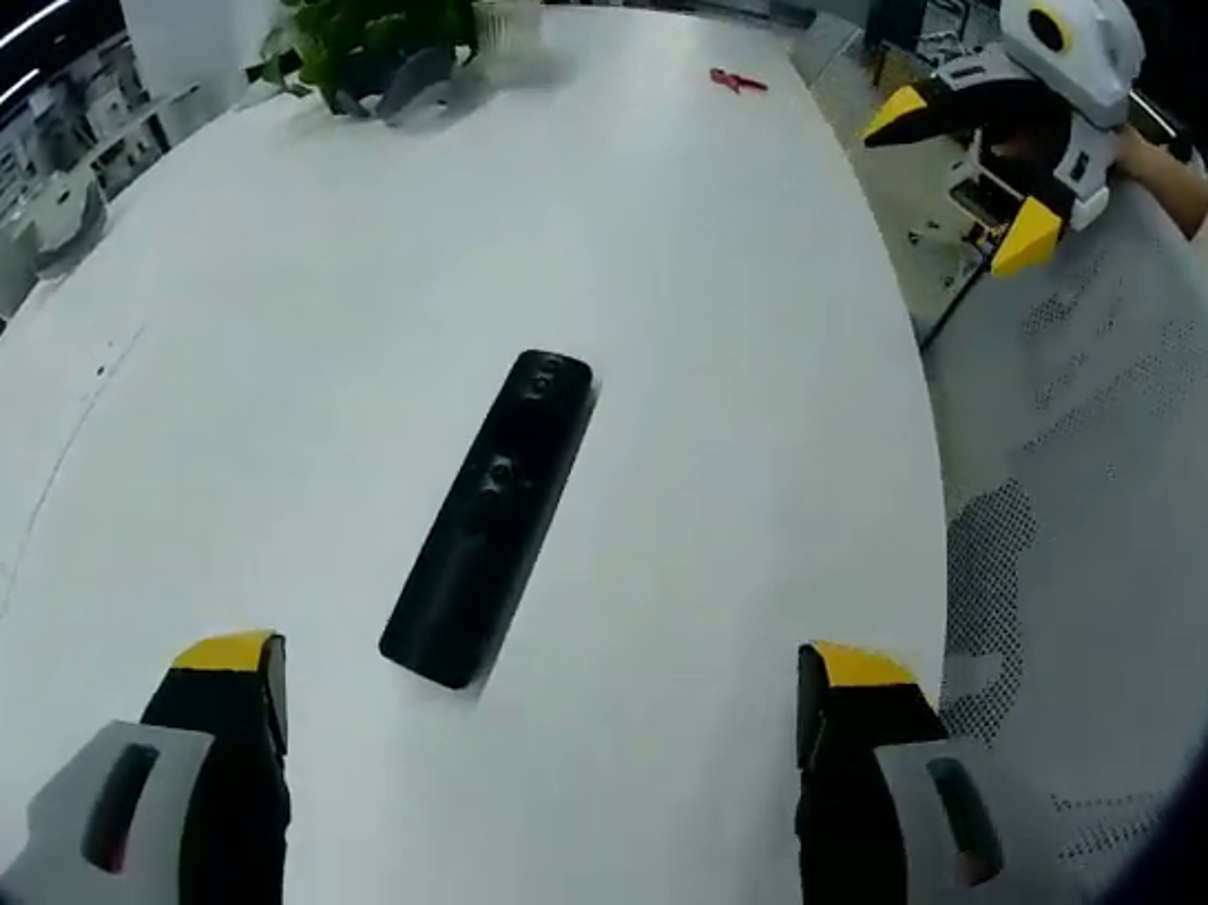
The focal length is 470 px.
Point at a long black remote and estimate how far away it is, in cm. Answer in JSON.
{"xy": [461, 594], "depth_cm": 16.0}
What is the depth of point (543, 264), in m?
0.275
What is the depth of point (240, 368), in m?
0.243
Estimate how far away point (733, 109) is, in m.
0.442
